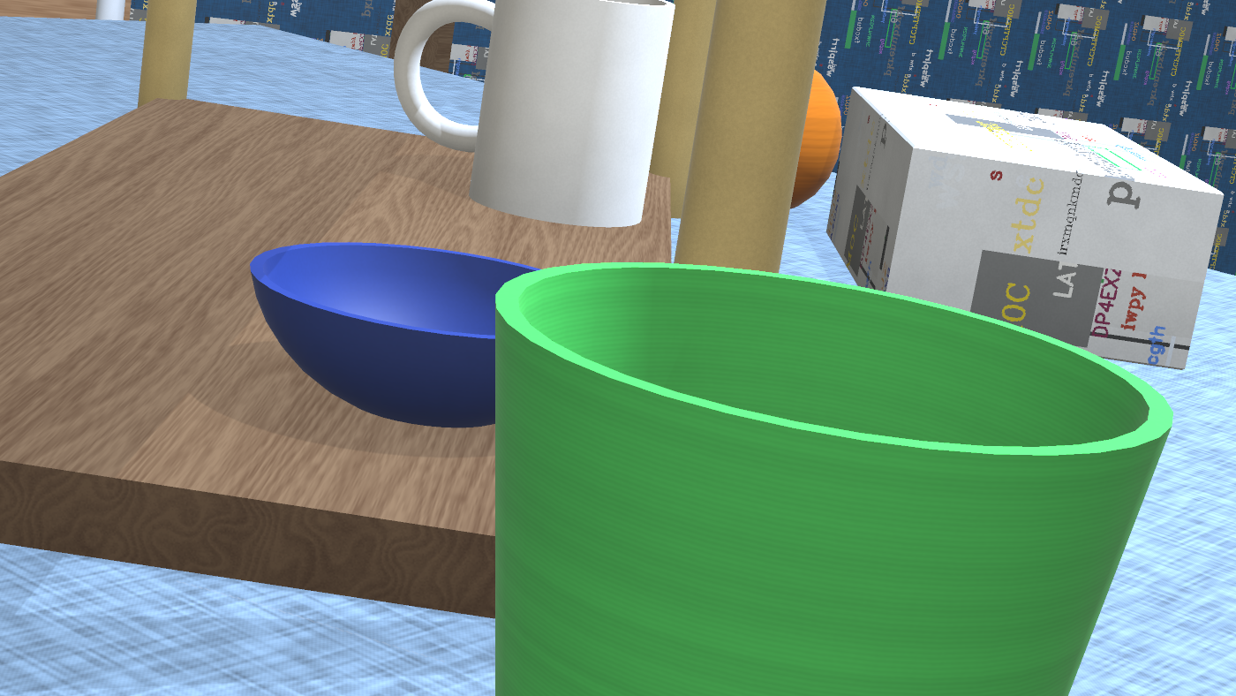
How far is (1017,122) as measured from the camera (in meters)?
0.865

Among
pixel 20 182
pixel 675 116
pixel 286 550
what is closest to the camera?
pixel 286 550

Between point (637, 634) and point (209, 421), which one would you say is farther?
point (209, 421)

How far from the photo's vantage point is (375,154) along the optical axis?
0.839 meters

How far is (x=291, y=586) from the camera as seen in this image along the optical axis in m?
0.420

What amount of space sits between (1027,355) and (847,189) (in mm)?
582

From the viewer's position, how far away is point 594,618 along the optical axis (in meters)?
0.249

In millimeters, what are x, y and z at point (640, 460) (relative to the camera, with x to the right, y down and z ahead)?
(3, 13, 239)

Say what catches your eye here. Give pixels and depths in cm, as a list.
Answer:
- mug (553,103): 74.4 cm

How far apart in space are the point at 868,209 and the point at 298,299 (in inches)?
15.47

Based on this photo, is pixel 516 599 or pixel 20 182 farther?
pixel 20 182

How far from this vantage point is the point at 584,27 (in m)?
0.737

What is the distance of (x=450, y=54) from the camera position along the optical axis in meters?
4.167

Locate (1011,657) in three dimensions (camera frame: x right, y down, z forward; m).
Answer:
(0.046, 0.036, 0.247)

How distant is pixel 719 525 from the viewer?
236 mm

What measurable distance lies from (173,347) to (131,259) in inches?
3.64

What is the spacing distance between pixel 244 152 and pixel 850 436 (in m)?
0.598

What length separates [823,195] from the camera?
1029mm
